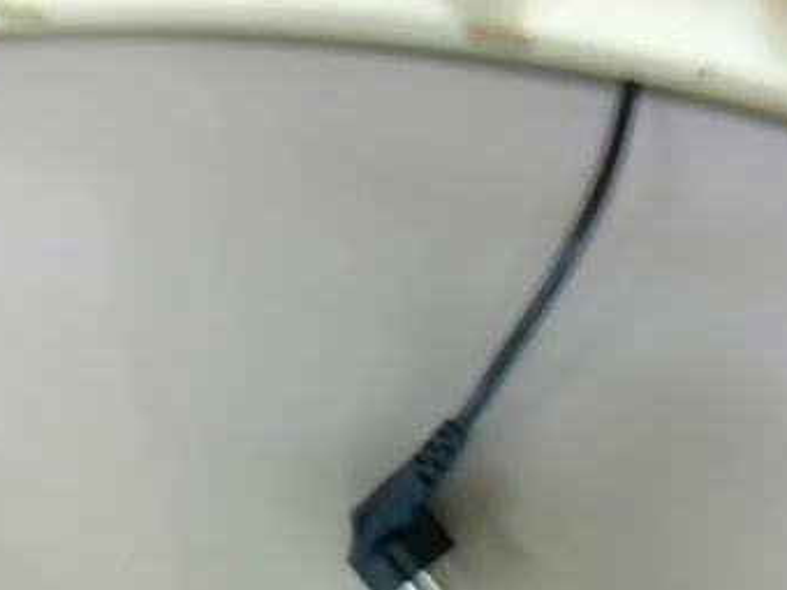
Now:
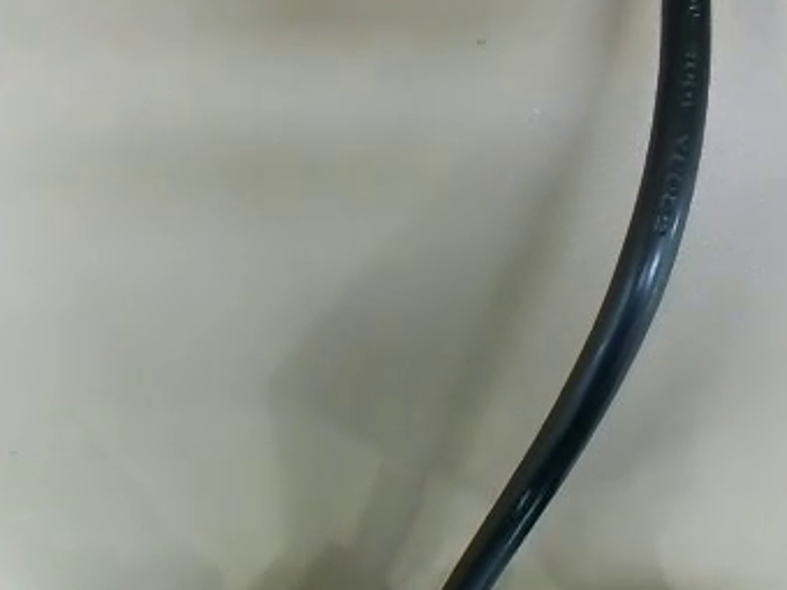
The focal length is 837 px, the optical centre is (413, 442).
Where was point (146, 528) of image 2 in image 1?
[356, 340]
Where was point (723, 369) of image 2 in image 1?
[630, 313]
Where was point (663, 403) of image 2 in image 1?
[600, 324]
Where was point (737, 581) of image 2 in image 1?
[630, 429]
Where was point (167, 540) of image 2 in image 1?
[364, 348]
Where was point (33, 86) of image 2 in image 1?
[366, 136]
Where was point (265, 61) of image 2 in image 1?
[462, 149]
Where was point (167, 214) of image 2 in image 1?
[409, 201]
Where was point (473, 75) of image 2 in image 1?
[541, 170]
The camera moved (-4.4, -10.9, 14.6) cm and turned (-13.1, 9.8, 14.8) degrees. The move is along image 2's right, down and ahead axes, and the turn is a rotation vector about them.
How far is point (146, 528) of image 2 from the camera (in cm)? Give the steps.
In image 1: (356, 340)
Lens distortion: too large to triangulate
Estimated depth ≈ 14.4 cm
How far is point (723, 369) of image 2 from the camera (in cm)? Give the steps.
In image 1: (630, 313)
Lens distortion: too large to triangulate
Estimated depth ≈ 12.8 cm
